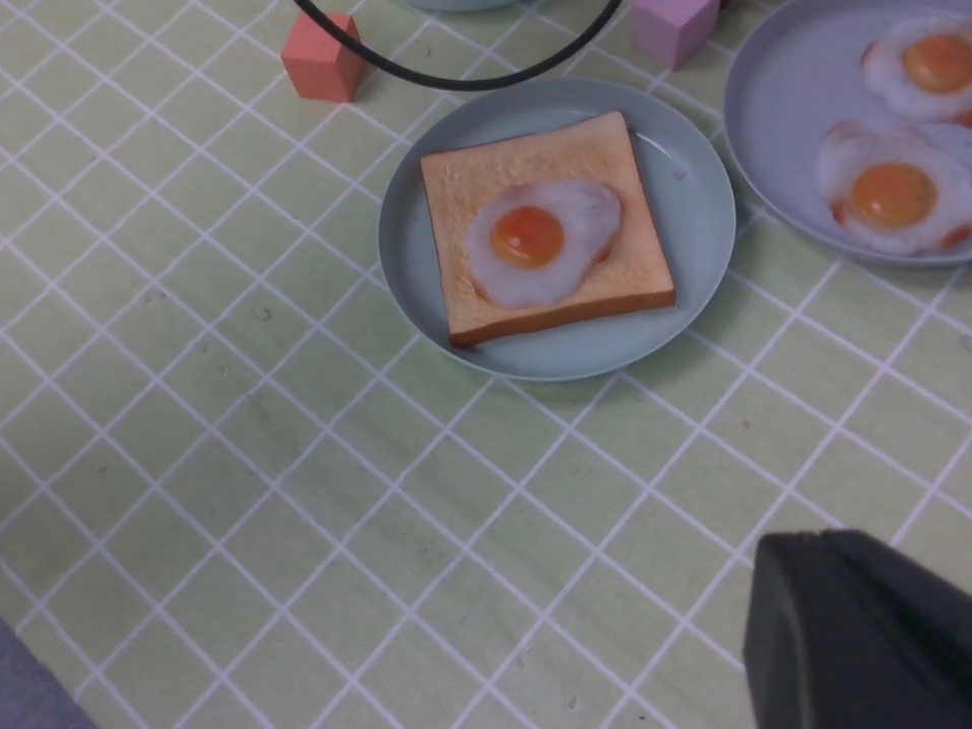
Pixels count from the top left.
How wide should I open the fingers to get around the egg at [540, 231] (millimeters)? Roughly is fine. Somewhere near 77 mm.
